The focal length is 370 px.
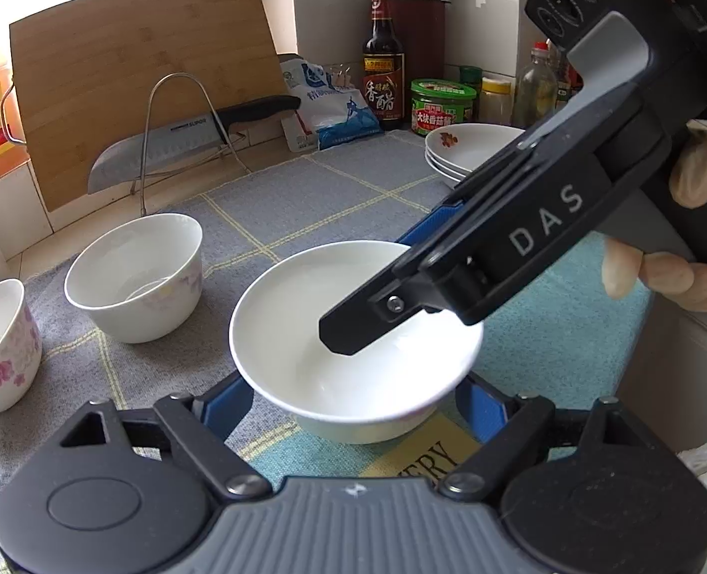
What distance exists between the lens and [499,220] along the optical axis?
0.075 metres

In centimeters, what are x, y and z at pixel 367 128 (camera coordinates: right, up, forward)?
(2.0, 23.1, 50.8)

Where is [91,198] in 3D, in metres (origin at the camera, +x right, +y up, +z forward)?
(-0.349, 0.118, 0.397)

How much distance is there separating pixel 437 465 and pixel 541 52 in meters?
0.547

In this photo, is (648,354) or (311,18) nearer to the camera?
(648,354)

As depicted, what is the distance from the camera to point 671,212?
0.098 meters

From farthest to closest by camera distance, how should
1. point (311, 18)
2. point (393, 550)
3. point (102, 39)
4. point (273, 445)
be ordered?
1. point (311, 18)
2. point (102, 39)
3. point (273, 445)
4. point (393, 550)

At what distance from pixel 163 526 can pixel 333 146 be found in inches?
19.99

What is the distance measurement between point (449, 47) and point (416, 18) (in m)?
0.106

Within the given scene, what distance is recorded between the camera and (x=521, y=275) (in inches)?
3.04

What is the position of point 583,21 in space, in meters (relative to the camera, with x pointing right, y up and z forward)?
(0.090, 0.105, 0.097)

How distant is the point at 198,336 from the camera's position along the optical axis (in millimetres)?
232

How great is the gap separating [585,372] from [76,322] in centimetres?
37.4

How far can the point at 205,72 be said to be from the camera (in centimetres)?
38.5

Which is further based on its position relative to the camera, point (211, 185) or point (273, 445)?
point (211, 185)

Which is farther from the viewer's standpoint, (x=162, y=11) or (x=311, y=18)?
(x=311, y=18)

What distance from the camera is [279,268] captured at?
18.9 cm

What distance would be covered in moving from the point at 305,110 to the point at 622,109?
19.05 inches

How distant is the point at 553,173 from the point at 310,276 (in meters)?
0.143

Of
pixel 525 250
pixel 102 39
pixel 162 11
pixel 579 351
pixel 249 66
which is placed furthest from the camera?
pixel 249 66

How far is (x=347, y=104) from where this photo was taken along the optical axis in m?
0.495

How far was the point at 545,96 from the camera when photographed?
446mm

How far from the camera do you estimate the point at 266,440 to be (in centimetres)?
17.4
